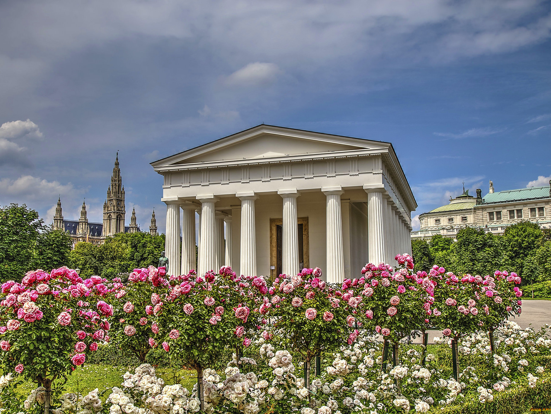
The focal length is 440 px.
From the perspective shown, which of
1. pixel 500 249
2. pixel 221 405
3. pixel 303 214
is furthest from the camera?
pixel 500 249

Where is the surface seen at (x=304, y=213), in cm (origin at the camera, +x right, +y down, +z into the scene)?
(217, 52, 3299)

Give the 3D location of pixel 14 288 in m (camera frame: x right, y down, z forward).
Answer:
(-4.15, 1.30, 6.97)

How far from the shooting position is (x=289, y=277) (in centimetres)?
1156

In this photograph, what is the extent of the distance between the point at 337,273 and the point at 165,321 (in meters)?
19.5

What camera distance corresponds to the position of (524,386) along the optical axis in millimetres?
9973

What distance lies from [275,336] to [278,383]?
2.45 metres

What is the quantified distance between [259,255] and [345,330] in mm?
24225

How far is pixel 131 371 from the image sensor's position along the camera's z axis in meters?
10.7

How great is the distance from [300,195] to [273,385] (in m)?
23.7

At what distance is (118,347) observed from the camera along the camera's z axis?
10.3 m

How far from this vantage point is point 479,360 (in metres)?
11.9

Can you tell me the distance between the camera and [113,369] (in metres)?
13.6

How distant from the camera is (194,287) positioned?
8.14 m

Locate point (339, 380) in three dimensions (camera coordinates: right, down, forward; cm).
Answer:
(113, 306, 788)

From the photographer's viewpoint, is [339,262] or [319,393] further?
[339,262]

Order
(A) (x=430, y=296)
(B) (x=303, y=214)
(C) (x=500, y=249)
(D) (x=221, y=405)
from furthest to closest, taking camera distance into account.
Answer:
(C) (x=500, y=249)
(B) (x=303, y=214)
(A) (x=430, y=296)
(D) (x=221, y=405)

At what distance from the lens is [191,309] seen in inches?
294

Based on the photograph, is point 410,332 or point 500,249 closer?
point 410,332

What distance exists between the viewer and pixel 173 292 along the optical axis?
783cm

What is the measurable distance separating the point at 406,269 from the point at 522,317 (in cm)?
1934

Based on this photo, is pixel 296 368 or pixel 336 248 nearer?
pixel 296 368

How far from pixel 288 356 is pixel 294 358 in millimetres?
3845
